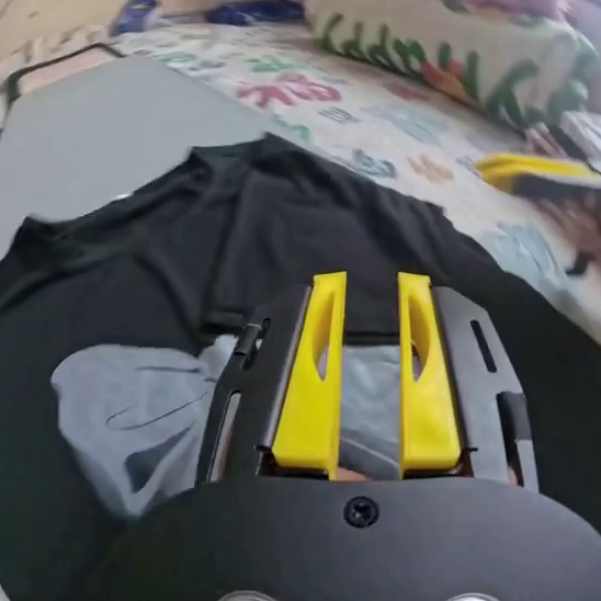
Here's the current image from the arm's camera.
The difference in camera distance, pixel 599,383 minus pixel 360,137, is -0.274 meters.
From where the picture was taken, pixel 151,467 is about 0.202 meters away.
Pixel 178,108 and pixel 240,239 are 0.434 meters apart.
